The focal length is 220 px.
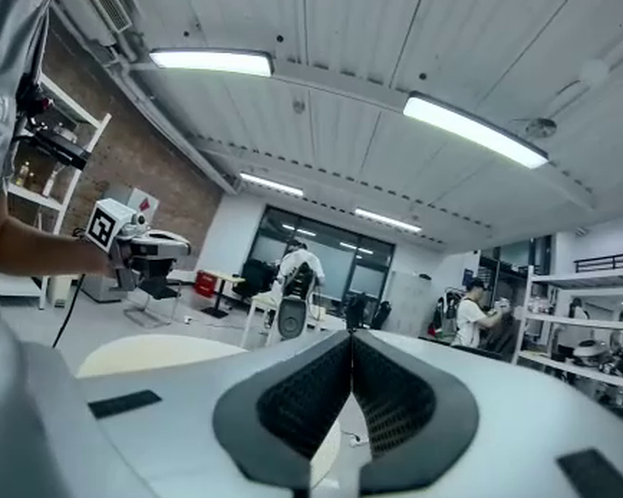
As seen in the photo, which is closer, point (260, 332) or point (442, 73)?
point (442, 73)

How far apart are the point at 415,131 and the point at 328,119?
0.977m

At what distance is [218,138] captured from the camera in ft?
11.584

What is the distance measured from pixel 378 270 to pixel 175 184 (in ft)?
15.301

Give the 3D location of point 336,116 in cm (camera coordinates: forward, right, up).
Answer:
(206.5, 23.0, 141.6)

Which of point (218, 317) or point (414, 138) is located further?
point (218, 317)

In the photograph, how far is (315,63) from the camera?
1482mm

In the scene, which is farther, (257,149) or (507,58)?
(257,149)

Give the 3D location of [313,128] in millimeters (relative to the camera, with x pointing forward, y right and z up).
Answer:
(2402, -13, 1455)

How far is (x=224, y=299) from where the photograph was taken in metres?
5.220

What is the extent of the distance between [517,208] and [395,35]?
288.1cm

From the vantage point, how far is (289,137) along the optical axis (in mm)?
2790

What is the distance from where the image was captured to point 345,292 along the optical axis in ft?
16.331

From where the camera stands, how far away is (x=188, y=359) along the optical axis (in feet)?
3.235

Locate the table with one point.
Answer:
[162, 353]

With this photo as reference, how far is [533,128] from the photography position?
821mm

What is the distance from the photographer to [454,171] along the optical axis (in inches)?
84.56

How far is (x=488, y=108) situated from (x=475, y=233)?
10.226 ft
